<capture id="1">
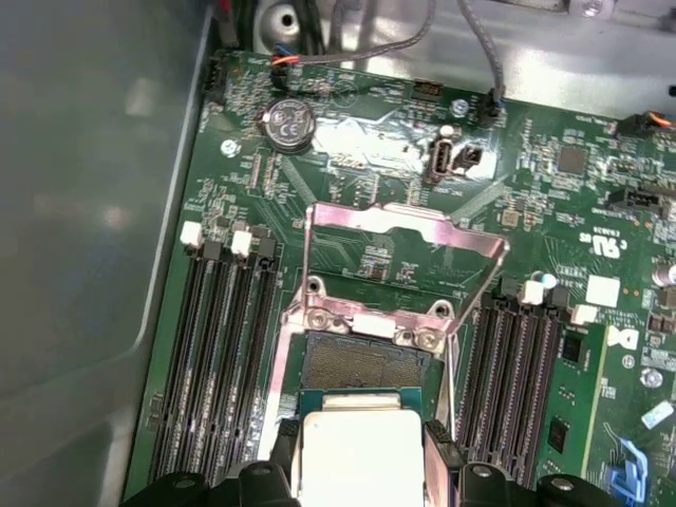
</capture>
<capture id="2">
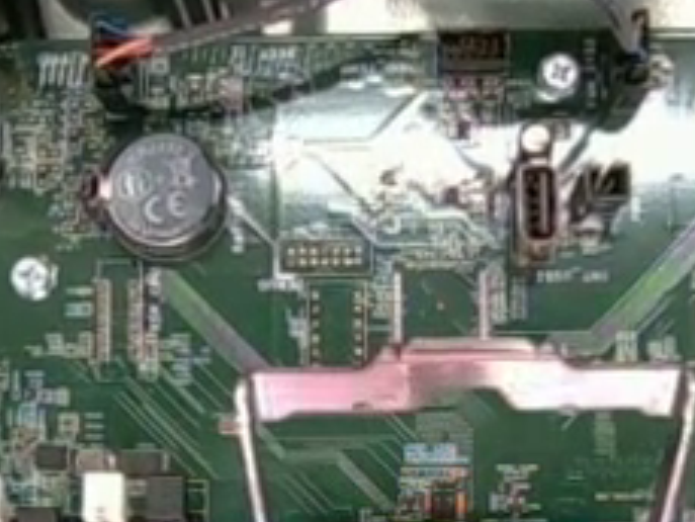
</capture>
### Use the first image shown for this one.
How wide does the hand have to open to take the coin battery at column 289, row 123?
2.2 cm

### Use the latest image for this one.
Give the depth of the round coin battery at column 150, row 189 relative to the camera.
20.9 cm

